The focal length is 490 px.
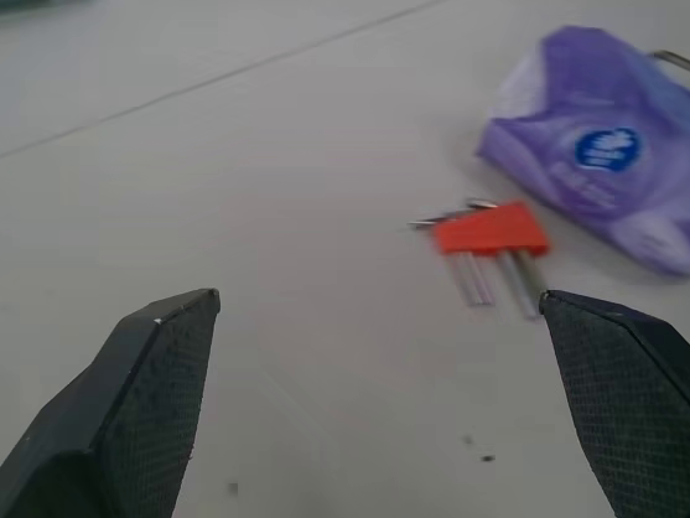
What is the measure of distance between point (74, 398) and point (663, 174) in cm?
24.0

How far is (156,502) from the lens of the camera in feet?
0.222

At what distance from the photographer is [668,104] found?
0.226m

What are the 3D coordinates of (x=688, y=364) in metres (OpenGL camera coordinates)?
(0.047, -0.015, -0.068)

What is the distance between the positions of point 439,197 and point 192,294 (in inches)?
7.06

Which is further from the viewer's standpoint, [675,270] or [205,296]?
[675,270]

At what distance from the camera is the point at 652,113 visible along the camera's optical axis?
0.225 meters

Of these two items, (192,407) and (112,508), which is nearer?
(112,508)

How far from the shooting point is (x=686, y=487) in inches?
2.43

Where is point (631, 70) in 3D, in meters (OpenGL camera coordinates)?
(0.136, 0.090, -0.235)

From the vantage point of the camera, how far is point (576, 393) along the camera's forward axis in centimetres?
9.1

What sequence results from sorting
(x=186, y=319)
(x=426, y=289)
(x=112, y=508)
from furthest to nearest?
(x=426, y=289) → (x=186, y=319) → (x=112, y=508)

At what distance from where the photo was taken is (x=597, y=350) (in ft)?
0.270

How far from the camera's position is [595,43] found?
0.246m

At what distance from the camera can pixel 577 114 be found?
0.789 feet

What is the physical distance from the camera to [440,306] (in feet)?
0.669

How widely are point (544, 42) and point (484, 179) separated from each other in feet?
0.252

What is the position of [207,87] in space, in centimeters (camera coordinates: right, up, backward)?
(-8.4, 10.5, -30.1)

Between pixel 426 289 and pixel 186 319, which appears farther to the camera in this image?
pixel 426 289

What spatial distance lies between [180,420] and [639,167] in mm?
223

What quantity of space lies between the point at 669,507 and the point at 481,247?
0.543 feet

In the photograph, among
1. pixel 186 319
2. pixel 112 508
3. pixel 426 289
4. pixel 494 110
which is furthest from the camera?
pixel 494 110
